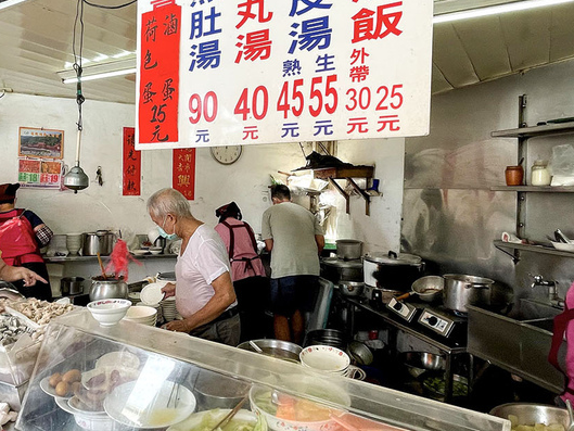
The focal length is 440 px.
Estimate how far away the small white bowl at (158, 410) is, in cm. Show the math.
Edge pixels: (103, 405), (196, 404)
True size ≈ 36.7 cm
Apparent size = √((196 - 103)² + (405 - 404)²) = 93 px
Distance = focal length × true size / apparent size = 440 × 36.7 / 93 = 173.6 cm
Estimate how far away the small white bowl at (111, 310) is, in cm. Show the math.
Edge pixels: (88, 311), (131, 304)
True size ≈ 21.3 cm
Apparent size = √((131 - 88)² + (311 - 304)²) = 44 px
Distance = focal length × true size / apparent size = 440 × 21.3 / 44 = 213.0 cm
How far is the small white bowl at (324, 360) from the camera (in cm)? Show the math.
Edge pixels: (299, 353), (350, 363)
True size ≈ 24.2 cm
Apparent size = √((350 - 299)² + (363 - 353)²) = 52 px
Distance = focal length × true size / apparent size = 440 × 24.2 / 52 = 204.8 cm
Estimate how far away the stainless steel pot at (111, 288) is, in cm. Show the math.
Edge pixels: (90, 289), (128, 286)
True size ≈ 36.5 cm
Apparent size = √((128 - 90)² + (289 - 286)²) = 38 px
Distance = focal length × true size / apparent size = 440 × 36.5 / 38 = 422.6 cm
